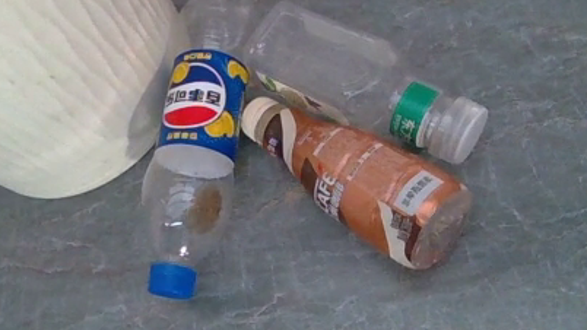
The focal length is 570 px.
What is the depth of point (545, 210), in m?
0.343
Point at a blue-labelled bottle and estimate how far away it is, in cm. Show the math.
Position in the image: (189, 178)
Edge pixels: (159, 138), (237, 148)
Size in pixels = √((237 − 159)² + (148 − 138)²) = 79 px
True size ≈ 5.4 cm
Distance = focal length × true size / size in pixels = 570 × 5.4 / 79 = 39.0 cm
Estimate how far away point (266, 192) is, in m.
0.411
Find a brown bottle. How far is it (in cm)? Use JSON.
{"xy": [405, 205], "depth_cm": 31.0}
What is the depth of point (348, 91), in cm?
36.8
